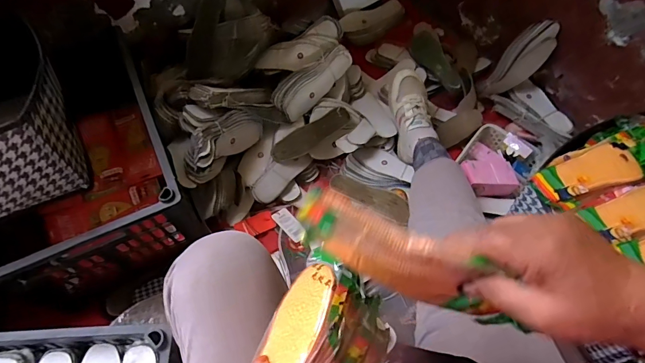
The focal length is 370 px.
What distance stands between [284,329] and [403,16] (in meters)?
1.20

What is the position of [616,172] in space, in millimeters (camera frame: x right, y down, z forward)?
(467, -14, 592)

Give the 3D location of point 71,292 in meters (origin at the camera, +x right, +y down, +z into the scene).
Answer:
(-0.501, 0.222, 0.734)

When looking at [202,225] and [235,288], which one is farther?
[202,225]

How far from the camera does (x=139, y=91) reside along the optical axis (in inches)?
29.27

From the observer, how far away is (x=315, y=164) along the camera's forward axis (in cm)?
96.1

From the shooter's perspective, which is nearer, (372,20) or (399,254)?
(399,254)

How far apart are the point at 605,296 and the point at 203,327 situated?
0.34 metres

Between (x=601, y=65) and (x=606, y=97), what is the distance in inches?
3.29

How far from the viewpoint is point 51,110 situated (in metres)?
0.56

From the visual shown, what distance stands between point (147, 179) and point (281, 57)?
46.9 cm

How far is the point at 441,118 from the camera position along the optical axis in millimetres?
1001

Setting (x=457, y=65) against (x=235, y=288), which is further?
(x=457, y=65)

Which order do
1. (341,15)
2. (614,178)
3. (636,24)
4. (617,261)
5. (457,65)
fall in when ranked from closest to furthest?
1. (617,261)
2. (614,178)
3. (636,24)
4. (457,65)
5. (341,15)

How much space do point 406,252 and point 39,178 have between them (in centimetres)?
59.3

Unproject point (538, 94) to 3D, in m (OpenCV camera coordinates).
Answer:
(0.616, -0.246, 1.073)

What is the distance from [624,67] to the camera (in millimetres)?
901

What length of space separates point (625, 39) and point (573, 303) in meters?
0.95

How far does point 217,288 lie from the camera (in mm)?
385

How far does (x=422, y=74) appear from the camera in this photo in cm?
108.7

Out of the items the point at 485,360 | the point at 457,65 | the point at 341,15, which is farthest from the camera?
the point at 341,15

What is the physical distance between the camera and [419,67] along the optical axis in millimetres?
1091

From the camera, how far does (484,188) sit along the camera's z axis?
2.701 feet
